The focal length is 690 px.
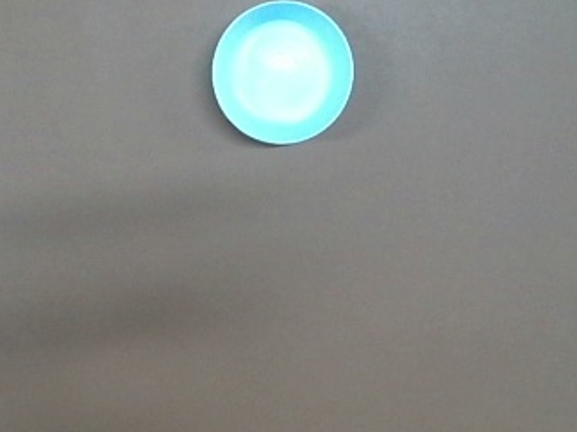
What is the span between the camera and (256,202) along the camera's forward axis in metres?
0.65

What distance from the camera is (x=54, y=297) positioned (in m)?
0.66

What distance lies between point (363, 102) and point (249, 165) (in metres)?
0.12

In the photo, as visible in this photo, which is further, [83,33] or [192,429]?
[192,429]

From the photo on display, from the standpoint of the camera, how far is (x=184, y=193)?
2.119 ft

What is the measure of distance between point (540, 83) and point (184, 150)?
0.33 m

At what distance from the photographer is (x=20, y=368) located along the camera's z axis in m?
0.67

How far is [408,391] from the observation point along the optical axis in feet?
2.27

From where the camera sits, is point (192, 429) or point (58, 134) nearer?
point (58, 134)

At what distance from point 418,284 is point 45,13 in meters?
0.43

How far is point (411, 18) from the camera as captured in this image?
628 mm

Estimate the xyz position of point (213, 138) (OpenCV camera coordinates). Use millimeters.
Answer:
(-70, -72, 638)

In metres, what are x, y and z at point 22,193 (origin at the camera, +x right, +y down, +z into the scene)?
(-0.252, -0.021, 0.638)

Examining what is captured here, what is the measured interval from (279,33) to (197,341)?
0.992ft

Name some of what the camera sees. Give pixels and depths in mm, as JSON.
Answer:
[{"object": "blue bowl", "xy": [283, 72], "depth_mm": 623}]

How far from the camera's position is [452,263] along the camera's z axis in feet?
2.20

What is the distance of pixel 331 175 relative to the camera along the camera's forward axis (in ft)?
2.13

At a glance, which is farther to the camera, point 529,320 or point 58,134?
point 529,320
